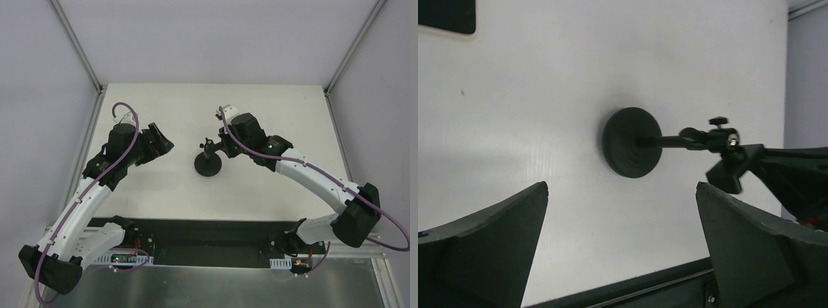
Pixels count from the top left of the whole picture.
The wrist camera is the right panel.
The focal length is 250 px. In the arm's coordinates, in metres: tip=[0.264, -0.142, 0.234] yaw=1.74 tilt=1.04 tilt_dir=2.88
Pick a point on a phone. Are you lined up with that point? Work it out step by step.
Phone: pixel (446, 15)
Spot straight below the gripper: (526, 172)
Gap right in the image ≈ -0.089 m
Gap up in the image ≈ 0.174 m
Image right, in the arm's axes = (cos(yaw), sin(yaw)) = (cos(1.74), sin(1.74)) = (-0.168, 0.986)
Image up, in the arm's axes = (-sin(yaw), cos(yaw)) = (-0.986, -0.168)
Move = gap right × image right + gap up × image up = -0.089 × (-0.168, 0.986) + 0.174 × (-0.986, -0.168) = (-0.157, -0.117) m
New position = tip + move = (0.264, -0.142) + (-0.157, -0.117) = (0.107, -0.259) m
Distance to move = √((-0.157)² + (-0.117)²) = 0.196 m
Lined up (within 0.02 m)? 0.196 ≥ 0.02, so no
